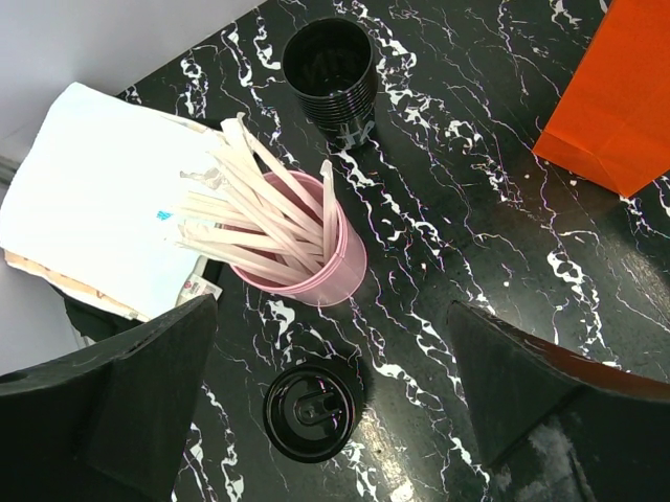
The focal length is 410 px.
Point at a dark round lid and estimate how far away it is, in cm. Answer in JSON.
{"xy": [308, 407], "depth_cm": 39.8}
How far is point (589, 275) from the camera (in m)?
0.429
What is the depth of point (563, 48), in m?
0.484
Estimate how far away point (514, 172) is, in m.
0.466
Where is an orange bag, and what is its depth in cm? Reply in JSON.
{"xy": [605, 133], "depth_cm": 36.7}
